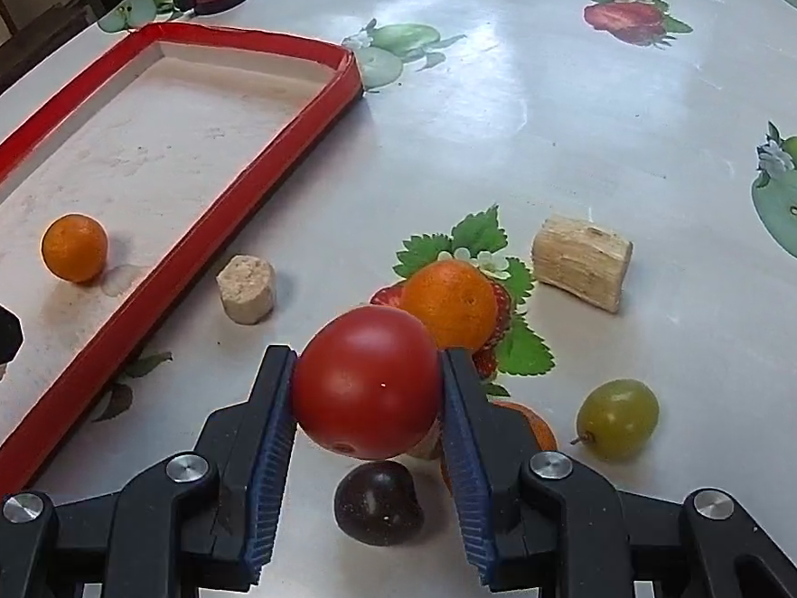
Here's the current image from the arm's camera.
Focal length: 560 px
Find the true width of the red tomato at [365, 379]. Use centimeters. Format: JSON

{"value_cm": 3.0}

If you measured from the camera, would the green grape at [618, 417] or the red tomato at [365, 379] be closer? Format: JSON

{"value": "red tomato"}

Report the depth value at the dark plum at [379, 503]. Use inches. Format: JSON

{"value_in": 5.9}

